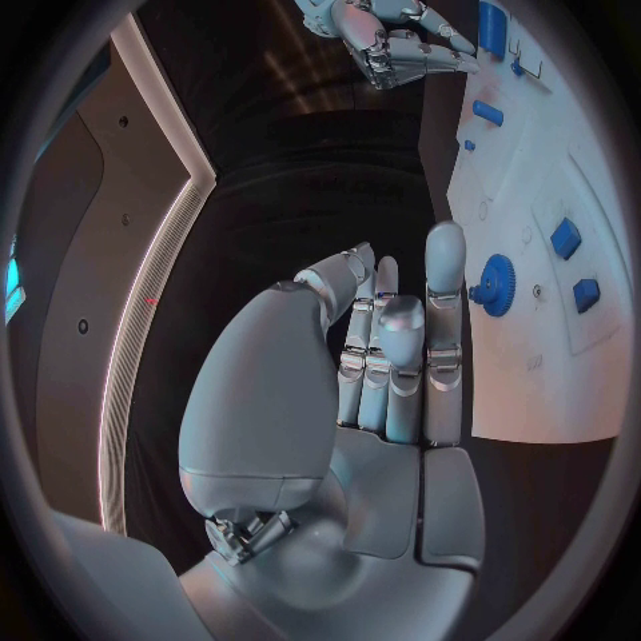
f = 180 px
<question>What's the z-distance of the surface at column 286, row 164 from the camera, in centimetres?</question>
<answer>113.4 centimetres.</answer>
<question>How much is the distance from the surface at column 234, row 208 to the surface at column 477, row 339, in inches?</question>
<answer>54.0 inches.</answer>
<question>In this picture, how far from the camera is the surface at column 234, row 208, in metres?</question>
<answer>1.079 metres.</answer>
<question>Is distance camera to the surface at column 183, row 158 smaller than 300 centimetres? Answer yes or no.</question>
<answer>Yes.</answer>
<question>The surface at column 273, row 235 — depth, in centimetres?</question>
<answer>85.6 centimetres.</answer>
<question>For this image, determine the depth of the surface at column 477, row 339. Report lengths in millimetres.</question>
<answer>211 millimetres.</answer>
